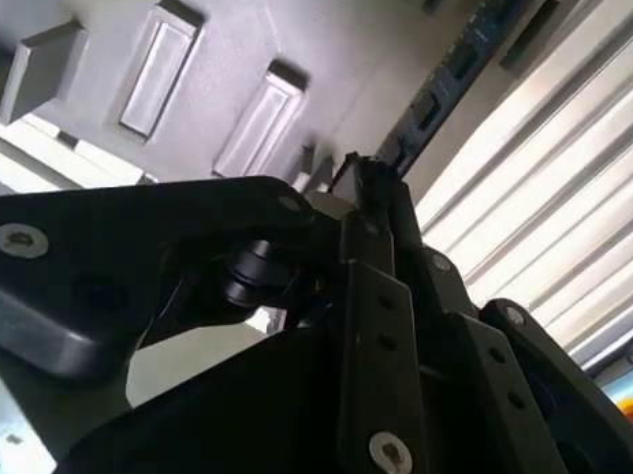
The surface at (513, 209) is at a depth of 0.259m.
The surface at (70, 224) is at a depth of 0.081m.
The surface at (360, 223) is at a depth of 0.121m.
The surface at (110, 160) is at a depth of 0.255m.
